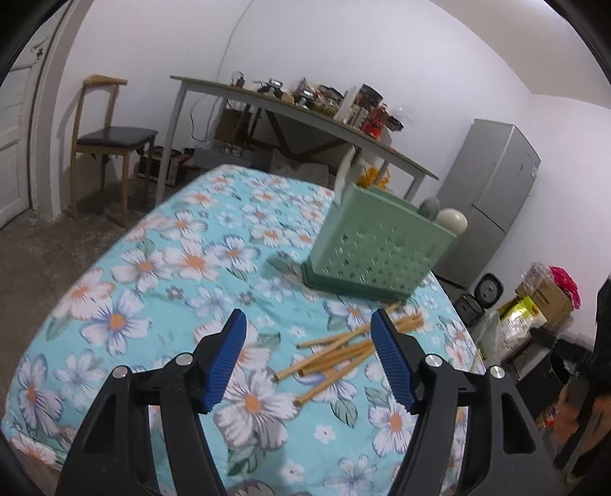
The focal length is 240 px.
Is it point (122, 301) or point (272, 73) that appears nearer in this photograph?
point (122, 301)

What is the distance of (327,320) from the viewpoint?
0.261 meters

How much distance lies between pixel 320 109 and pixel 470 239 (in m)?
1.685

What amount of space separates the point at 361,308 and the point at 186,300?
21.5cm

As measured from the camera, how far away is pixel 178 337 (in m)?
0.167

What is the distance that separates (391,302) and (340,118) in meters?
1.192

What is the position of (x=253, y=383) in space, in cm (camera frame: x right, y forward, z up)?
(-4.1, 16.5, -10.0)

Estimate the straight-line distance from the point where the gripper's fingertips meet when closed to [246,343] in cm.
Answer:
9.3

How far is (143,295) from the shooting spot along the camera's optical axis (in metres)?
0.180

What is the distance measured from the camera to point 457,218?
11.49 inches

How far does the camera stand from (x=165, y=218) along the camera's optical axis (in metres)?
0.283

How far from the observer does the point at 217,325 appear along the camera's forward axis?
0.196m

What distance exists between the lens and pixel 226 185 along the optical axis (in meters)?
0.454

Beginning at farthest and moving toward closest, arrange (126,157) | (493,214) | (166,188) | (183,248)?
(493,214), (166,188), (126,157), (183,248)

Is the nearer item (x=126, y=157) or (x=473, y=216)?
(x=126, y=157)

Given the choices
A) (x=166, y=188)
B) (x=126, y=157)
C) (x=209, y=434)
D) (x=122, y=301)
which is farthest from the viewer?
(x=166, y=188)

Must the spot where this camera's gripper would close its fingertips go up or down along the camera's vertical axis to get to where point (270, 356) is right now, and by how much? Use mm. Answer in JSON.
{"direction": "down", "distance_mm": 53}

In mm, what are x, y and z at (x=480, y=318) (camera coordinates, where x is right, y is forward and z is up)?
(1369, 1418, -477)

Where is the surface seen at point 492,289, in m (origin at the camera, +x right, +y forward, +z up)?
(1.463, 1.403, -0.248)

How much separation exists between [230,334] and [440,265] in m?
2.194

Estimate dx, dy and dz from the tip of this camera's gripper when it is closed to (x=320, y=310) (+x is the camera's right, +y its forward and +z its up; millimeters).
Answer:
(18, 140, -28)

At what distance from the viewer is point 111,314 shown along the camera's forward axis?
0.147 metres

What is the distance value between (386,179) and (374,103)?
66.2 cm

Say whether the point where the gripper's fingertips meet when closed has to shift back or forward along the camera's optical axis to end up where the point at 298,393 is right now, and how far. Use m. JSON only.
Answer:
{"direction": "forward", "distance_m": 0.041}

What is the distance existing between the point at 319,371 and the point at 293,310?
7.7 cm

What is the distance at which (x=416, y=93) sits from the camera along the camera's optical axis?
1.659 meters
